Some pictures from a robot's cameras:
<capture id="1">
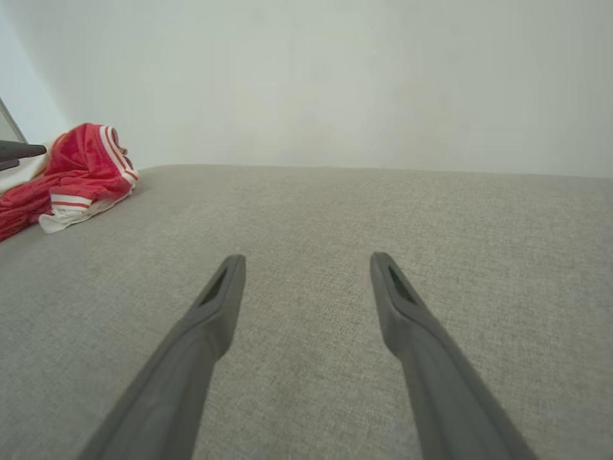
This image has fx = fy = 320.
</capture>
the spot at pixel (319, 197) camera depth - 28.8 centimeters
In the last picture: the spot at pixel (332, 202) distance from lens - 27.2 centimeters
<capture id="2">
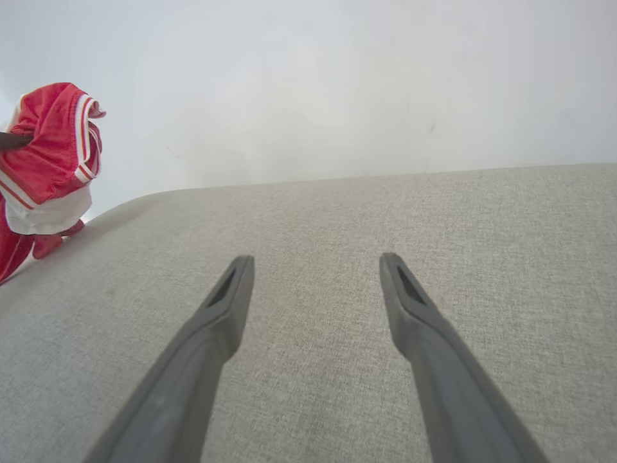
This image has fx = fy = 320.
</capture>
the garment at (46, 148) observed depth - 39.8 centimeters
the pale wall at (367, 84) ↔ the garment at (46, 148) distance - 44.4 centimeters
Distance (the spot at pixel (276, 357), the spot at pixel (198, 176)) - 67.2 centimeters
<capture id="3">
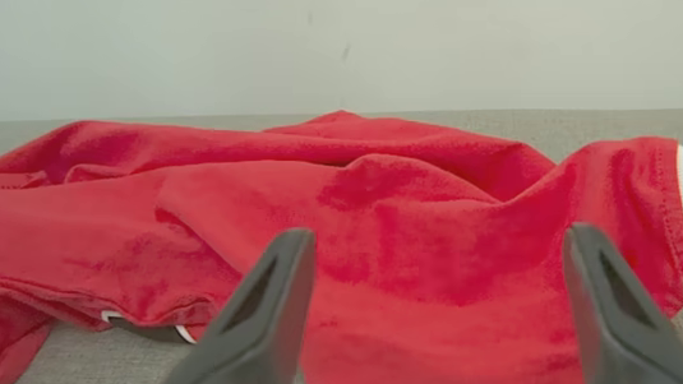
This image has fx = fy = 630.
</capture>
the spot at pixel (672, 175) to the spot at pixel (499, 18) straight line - 46.0 centimeters
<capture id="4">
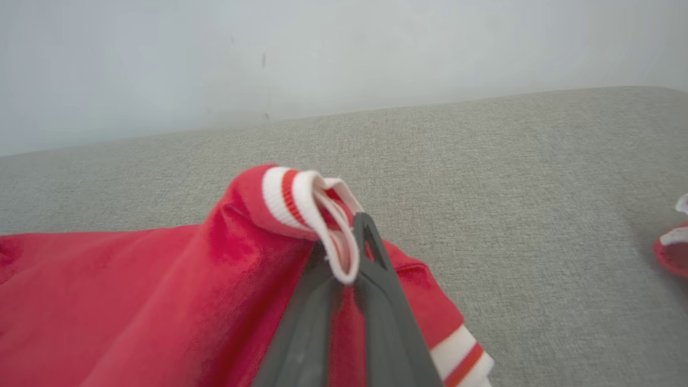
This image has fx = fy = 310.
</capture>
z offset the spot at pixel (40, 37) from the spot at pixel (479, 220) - 23.6 centimeters
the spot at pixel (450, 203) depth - 21.2 centimeters
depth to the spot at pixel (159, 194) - 27.5 centimeters
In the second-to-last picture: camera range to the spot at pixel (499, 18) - 61.6 centimeters
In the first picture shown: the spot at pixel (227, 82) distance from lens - 61.6 centimeters
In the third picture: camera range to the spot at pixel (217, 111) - 72.9 centimeters
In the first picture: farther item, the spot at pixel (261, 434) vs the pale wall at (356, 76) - the pale wall at (356, 76)
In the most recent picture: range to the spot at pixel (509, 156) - 23.6 centimeters
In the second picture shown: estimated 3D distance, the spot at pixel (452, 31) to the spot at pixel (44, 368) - 57.0 centimeters
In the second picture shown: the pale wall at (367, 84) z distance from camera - 50.4 centimeters
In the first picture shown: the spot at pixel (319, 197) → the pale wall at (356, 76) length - 29.4 centimeters
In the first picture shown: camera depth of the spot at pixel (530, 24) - 35.8 centimeters
